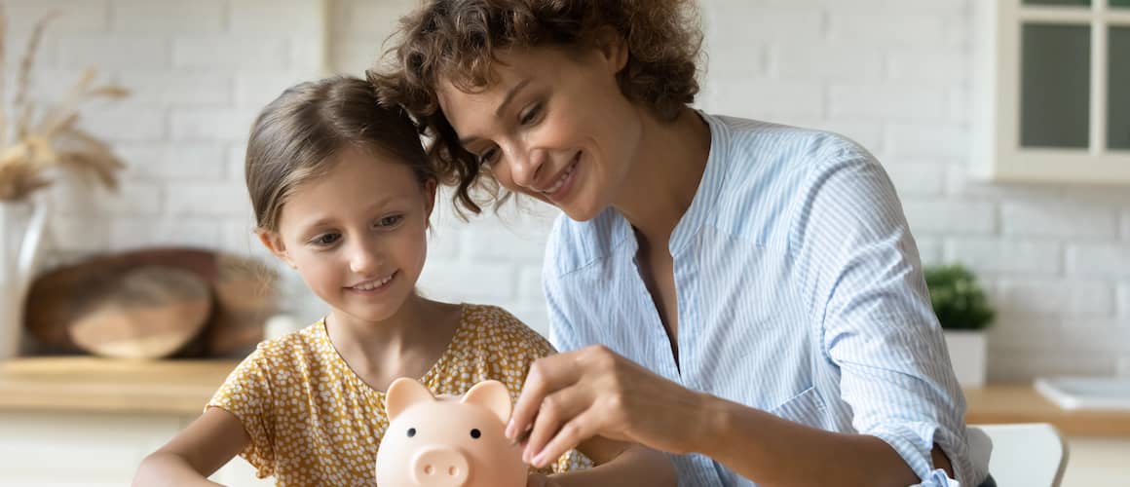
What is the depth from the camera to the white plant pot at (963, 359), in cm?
265.0
